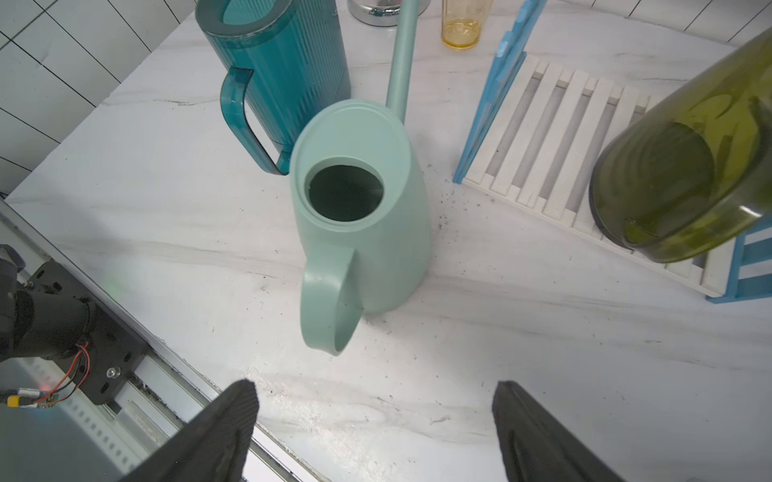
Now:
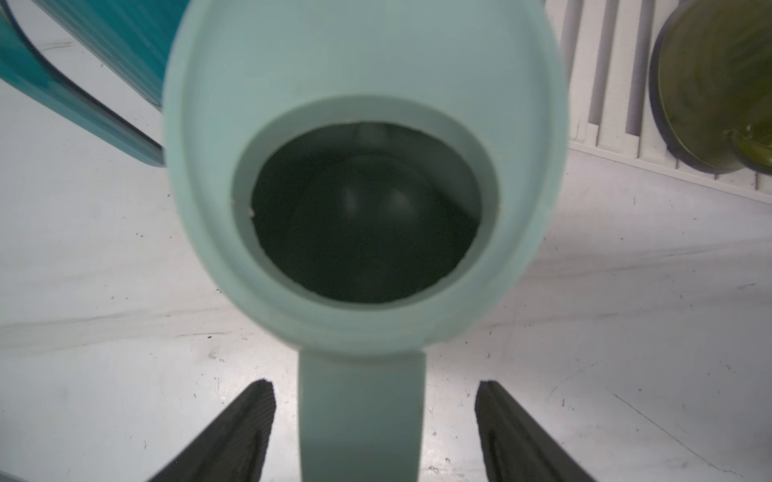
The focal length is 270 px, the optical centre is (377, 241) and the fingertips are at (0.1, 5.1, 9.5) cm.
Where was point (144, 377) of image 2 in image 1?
[222, 290]
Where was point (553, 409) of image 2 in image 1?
[474, 386]
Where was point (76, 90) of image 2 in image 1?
[250, 131]
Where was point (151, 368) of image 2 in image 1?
[227, 287]
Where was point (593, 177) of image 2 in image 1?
[541, 235]
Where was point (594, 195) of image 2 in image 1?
[539, 247]
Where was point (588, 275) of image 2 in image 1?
[522, 301]
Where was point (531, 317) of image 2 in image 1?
[472, 319]
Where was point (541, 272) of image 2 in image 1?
[486, 290]
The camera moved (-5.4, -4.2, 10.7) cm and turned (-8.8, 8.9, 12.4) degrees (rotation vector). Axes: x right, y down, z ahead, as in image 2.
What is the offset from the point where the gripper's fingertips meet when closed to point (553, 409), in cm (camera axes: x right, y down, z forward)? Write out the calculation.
In image 1: (474, 386)
Lens distortion: small
Corrected for the turn = (474, 386) rotated by (8.8, -8.9, -12.4) degrees = (446, 314)
Disparity in x = 446 - 553 = -107 px
Pixels from centre = 446 - 377 = 69 px
Depth = (focal length * move right - pixels from centre * move ahead) / disparity = (270 * (-5.4) - 69 * 10.7) / (-107) = (-1458 - 738.3) / (-107) = -2196.3 / (-107) = 20.5 cm
Right of the camera: about 13.4 cm
Down from the camera: about 11.9 cm
Offset = (right, down, depth) - fingertips = (13.4, 11.9, 20.5) - (0.1, 5.1, 9.5) = (13.3, 6.8, 11.0) cm
If I closed now, would that point be between the fingertips? no
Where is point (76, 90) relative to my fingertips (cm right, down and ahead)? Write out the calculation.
In image 1: (250, 131)
Lens distortion: small, but non-square pixels can throw off triangulation
Depth by eye: about 10.3 cm
Right of the camera: about -11.5 cm
Down from the camera: about -5.4 cm
Offset = (right, down, depth) - fingertips = (-11.5, -5.4, 10.3) - (0.1, 5.1, 9.5) = (-11.6, -10.5, 0.8) cm
If I closed now, would that point be between the fingertips? no
